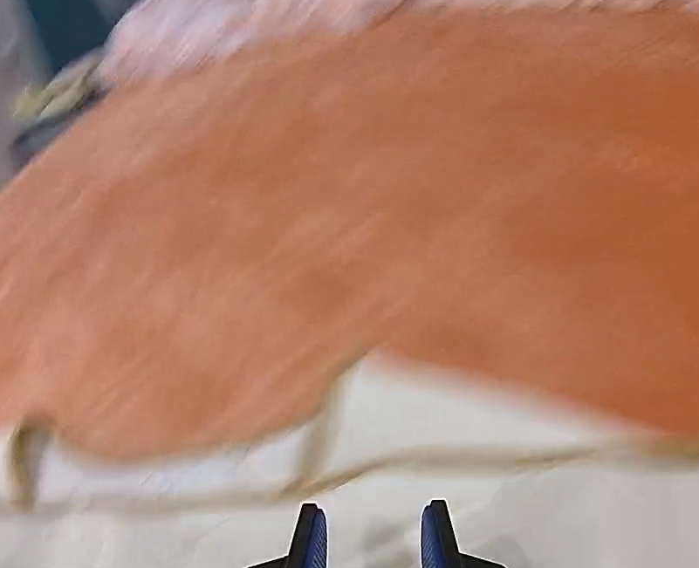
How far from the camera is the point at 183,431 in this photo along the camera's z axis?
0.803 feet

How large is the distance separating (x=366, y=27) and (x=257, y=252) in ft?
3.00

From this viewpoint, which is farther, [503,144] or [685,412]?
[503,144]

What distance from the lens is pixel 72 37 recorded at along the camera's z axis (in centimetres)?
169.5

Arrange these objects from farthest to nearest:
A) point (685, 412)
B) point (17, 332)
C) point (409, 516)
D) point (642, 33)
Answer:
point (642, 33)
point (17, 332)
point (685, 412)
point (409, 516)

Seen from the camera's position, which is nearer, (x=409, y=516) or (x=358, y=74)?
(x=409, y=516)

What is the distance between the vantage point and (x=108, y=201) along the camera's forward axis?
559mm

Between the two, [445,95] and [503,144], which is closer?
[503,144]

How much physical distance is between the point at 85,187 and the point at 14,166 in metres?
1.33

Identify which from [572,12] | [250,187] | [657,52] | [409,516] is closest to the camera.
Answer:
[409,516]

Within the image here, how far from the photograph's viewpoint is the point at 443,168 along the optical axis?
1.332ft

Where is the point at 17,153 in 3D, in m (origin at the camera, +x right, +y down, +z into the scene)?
(-1.169, -0.519, 1.625)

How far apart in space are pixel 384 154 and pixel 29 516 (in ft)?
1.23

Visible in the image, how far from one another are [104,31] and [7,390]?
1814 mm

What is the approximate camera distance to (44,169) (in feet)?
2.69

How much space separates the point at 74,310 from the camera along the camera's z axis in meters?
0.38

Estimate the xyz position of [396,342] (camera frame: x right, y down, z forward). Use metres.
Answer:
(0.023, 0.028, 0.259)

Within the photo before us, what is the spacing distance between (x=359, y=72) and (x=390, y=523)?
2.280 ft

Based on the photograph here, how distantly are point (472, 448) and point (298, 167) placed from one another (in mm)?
356

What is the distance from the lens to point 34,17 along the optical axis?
1655mm

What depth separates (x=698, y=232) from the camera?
280 mm

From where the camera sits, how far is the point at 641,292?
247 millimetres

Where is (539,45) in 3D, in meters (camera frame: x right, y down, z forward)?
(0.274, -0.371, 0.725)
